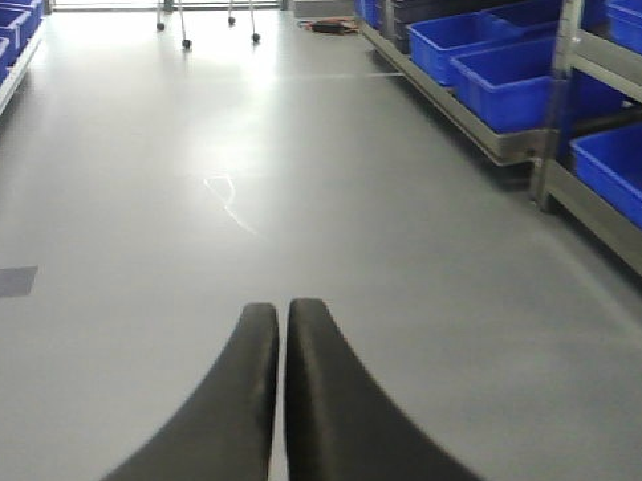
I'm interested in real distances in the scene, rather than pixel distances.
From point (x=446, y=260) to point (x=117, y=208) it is 1.04 metres.
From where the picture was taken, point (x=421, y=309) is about 1.64 metres away.
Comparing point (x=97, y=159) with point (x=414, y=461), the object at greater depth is point (x=97, y=159).
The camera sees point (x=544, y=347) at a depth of 1.52 metres.
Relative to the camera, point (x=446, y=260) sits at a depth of 1.83 metres.
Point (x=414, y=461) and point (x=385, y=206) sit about 2.05 metres from each other.
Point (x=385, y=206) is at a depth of 2.11 metres.
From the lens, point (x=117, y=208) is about 2.07 metres away.
